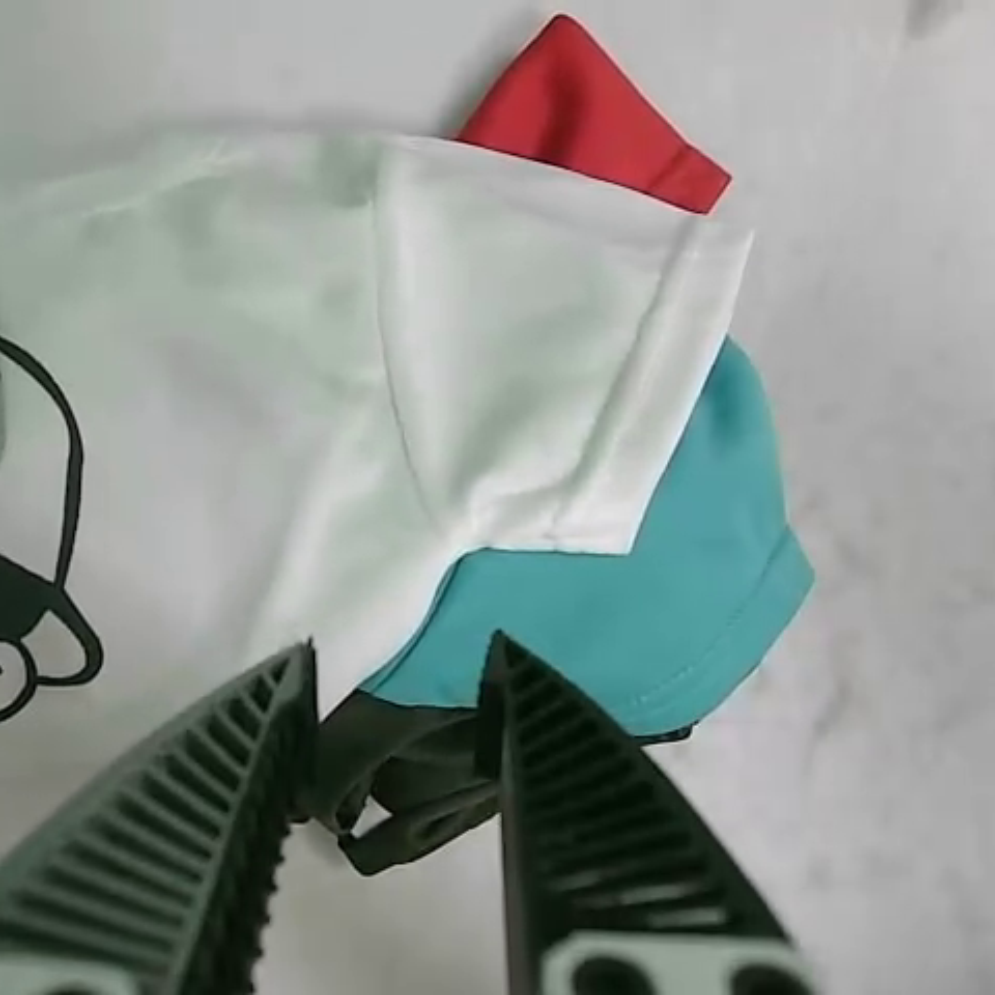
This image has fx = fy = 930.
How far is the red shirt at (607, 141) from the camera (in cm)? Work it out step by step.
Actual size ≈ 7.2 cm
Opposite edges: (502, 71), (712, 211)
Size in the image = sqrt((712 - 502)^2 + (211 - 71)^2) = 252 px
Distance = focal length * actual size / size in the image = 930 * 7.2 / 252 = 26.6 cm
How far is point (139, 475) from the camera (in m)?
0.20
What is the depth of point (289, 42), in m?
0.30
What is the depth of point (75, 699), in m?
0.21
